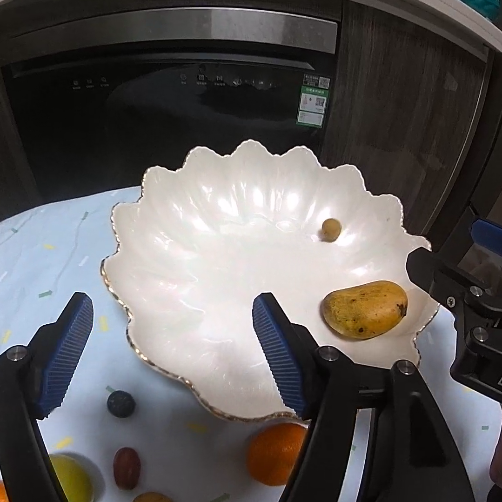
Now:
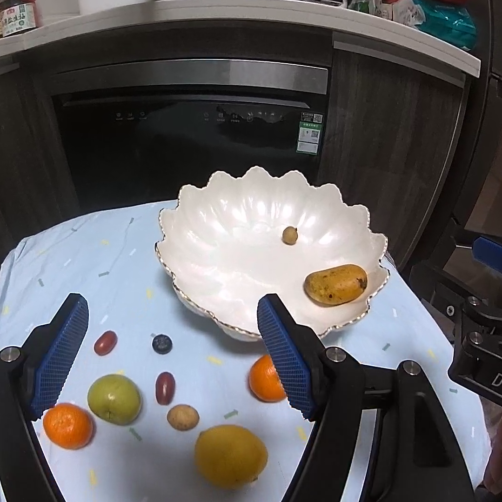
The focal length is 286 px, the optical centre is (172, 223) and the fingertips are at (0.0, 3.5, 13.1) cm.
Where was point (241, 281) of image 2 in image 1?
[232, 306]
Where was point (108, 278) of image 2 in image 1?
[50, 300]
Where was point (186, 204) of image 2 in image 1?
[153, 193]
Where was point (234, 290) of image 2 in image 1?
[222, 322]
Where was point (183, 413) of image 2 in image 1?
out of view
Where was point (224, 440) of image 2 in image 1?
out of view
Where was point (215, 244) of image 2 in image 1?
[195, 248]
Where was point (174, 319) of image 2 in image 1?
[137, 367]
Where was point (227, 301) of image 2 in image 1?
[210, 343]
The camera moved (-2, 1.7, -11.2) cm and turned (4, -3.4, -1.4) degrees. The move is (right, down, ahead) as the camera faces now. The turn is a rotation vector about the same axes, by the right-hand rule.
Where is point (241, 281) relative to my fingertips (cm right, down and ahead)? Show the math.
Match in image 1: (232, 306)
Lens distortion: small
Corrected for the turn = (232, 306) rotated by (-4, 3.4, 1.4) degrees = (249, 331)
Disparity in y = 331 - 281 = 50 px
Pixels from centre = 331 - 223 = 108 px
Depth = (focal length × move down - pixels from centre × move ahead) / disparity = (286 × 1.7 - 108 × (-11.2)) / 50 = (486.2 - (-1209.6)) / 50 = 1695.8 / 50 = 33.9 cm
Right of the camera ≈ 8.5 cm
Down from the camera ≈ 7.1 cm
From the fingertips = (right, down, depth) - fingertips = (8.5, 7.1, 33.9) - (0.0, 3.5, 13.1) = (8.5, 3.6, 20.8) cm
Between the fingers? no
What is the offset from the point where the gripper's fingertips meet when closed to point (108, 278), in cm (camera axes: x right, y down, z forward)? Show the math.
Match in image 1: (50, 300)
Lens distortion: too large to triangulate
Estimated depth ≈ 36.2 cm
Right of the camera ≈ -8.4 cm
Down from the camera ≈ 7.1 cm
From the fingertips = (right, down, depth) - fingertips = (-8.4, 7.1, 36.2) - (0.0, 3.5, 13.1) = (-8.4, 3.6, 23.1) cm
Between the fingers? no
